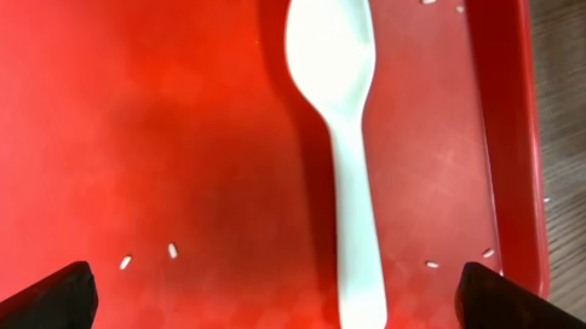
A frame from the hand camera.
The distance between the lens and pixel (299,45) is 13.0 cm.
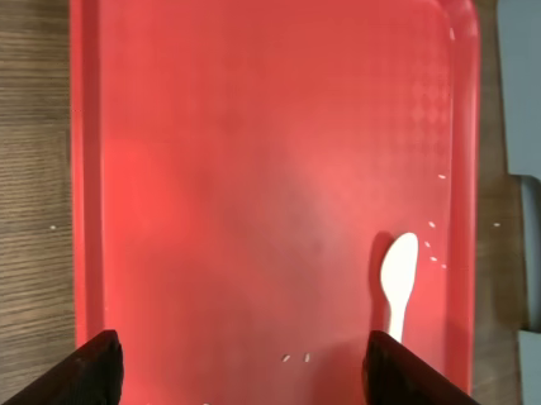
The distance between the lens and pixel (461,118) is 34.1 cm.
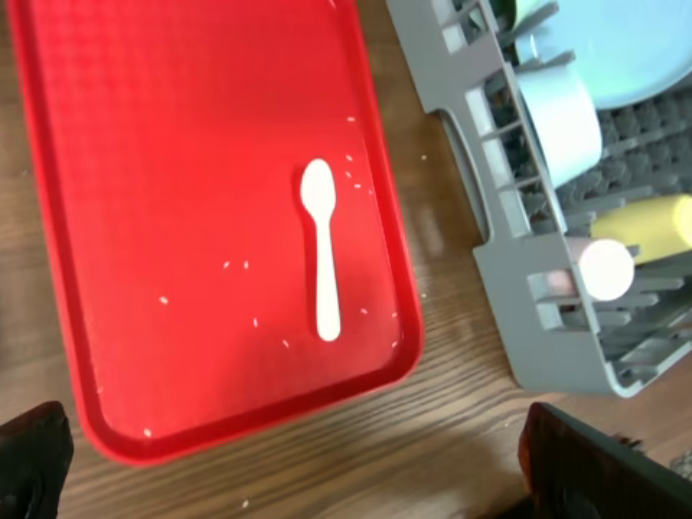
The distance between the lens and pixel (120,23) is 35.8 cm.
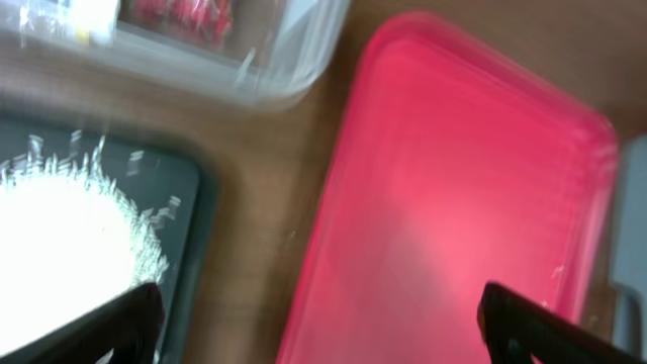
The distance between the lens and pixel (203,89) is 20.3 cm.
